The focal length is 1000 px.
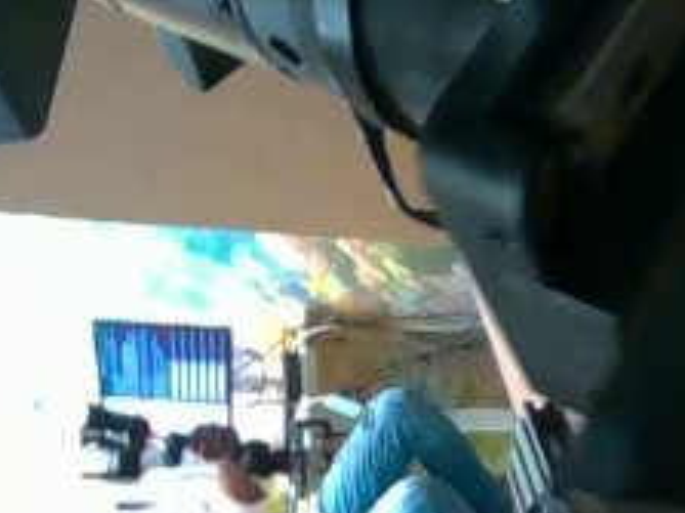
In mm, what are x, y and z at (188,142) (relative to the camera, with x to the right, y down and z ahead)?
(-130, -99, 925)

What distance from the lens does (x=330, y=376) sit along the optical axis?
2.42 m

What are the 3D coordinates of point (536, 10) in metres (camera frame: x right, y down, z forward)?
(0.020, -0.026, 0.104)

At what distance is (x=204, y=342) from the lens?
8.493ft

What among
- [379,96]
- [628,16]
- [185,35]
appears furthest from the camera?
[185,35]

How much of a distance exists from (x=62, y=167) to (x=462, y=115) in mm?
872

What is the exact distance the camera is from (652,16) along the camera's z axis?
0.349ft

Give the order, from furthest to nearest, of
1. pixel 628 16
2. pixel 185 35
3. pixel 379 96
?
pixel 185 35
pixel 379 96
pixel 628 16

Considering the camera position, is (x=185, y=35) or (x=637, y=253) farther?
(x=185, y=35)

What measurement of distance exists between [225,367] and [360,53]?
8.147 feet

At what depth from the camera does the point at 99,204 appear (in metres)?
0.94

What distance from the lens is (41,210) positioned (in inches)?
37.05

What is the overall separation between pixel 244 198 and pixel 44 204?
0.17 metres

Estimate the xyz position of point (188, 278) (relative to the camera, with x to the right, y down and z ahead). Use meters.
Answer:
(-0.371, 0.058, 2.614)

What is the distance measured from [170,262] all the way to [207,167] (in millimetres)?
1710

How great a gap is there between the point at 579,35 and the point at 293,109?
0.82 metres

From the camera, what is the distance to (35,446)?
2.72 metres

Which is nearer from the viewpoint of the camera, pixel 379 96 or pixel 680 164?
pixel 680 164

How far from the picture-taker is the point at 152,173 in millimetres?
933

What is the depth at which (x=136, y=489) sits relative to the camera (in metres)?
2.60

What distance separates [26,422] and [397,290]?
1012mm

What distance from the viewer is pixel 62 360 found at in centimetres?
267.7
